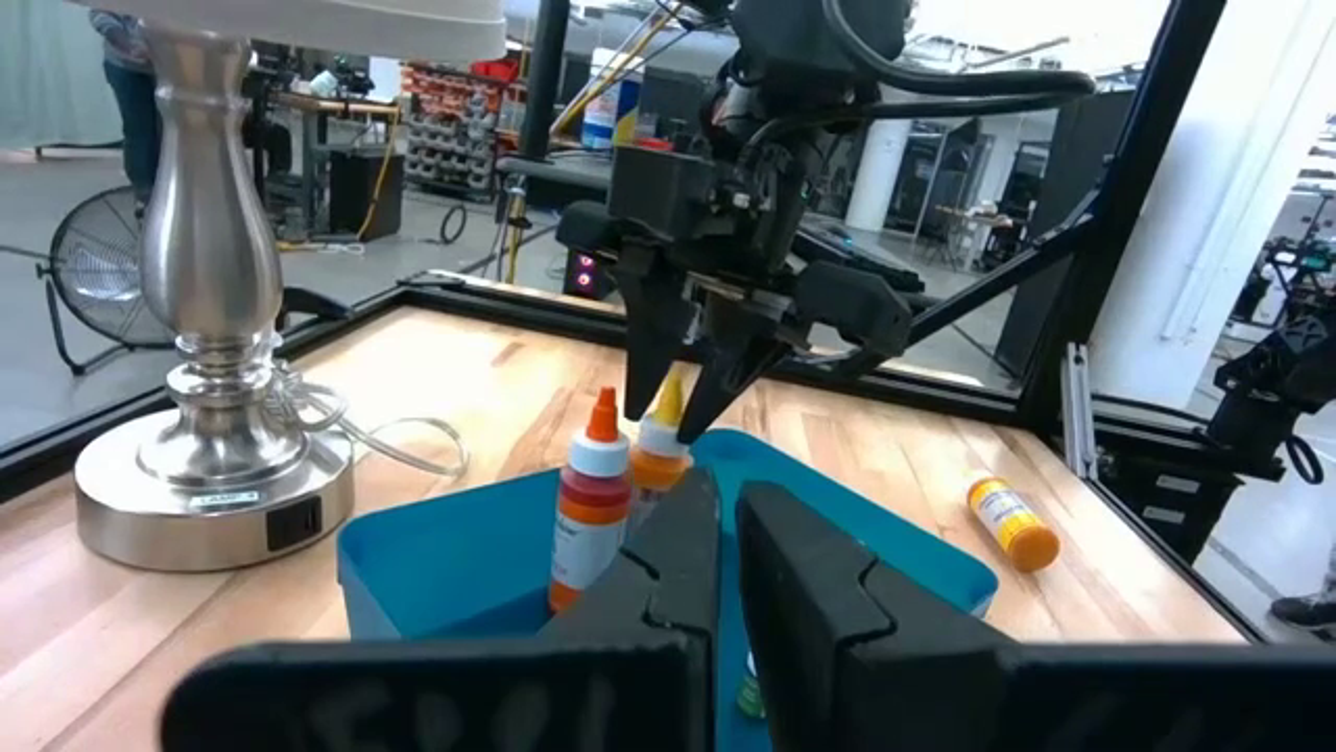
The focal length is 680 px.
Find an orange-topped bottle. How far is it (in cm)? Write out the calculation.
Position in the image: (595, 483)
Edges: (560, 496), (628, 504)
Apparent size = sqrt((628 - 560)**2 + (504 - 496)**2) = 68 px
Actual size ~ 3.4 cm
Depth = focal length * actual size / apparent size = 680 * 3.4 / 68 = 34.0 cm
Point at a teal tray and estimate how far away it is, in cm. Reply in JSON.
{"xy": [443, 556], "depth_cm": 32.8}
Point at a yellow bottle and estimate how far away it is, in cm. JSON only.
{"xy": [1013, 523], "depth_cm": 53.8}
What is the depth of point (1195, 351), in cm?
337.8
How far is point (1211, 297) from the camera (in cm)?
329.7
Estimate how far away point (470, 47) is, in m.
0.316
